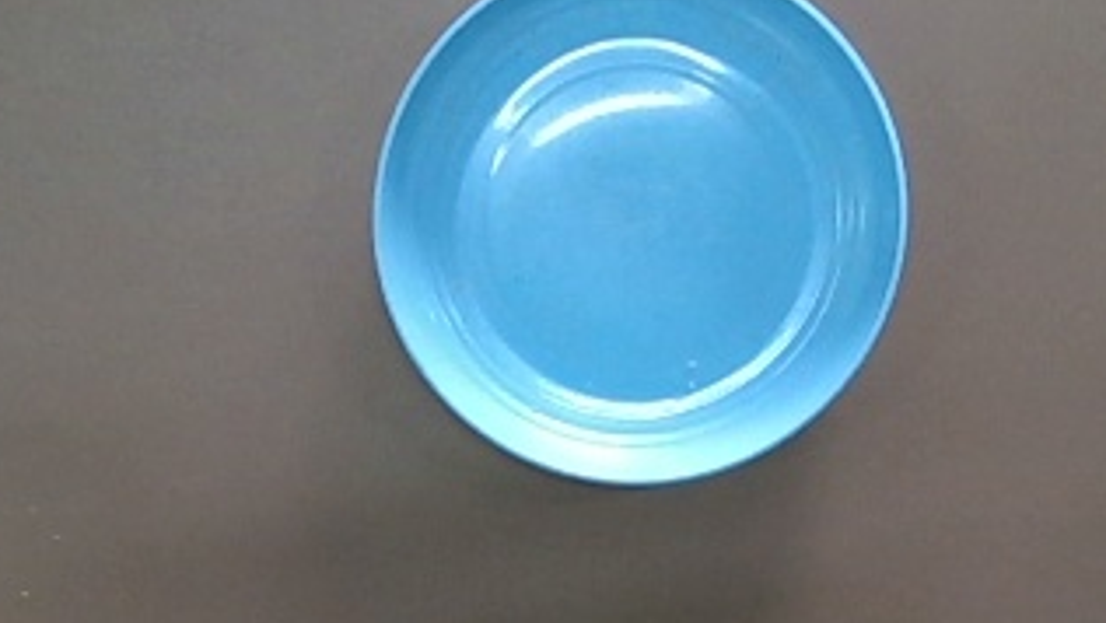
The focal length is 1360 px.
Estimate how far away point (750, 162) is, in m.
0.518
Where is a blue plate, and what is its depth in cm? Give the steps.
Position in the image: (642, 162)
Endpoints: (376, 215), (904, 215)
Apparent size = 904 - 376 = 528 px
Real size ≈ 19.7 cm
Distance from the camera = focal length × real size / apparent size = 1360 × 19.7 / 528 = 50.7 cm
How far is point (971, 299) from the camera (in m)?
0.536
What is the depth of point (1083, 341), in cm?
53.9
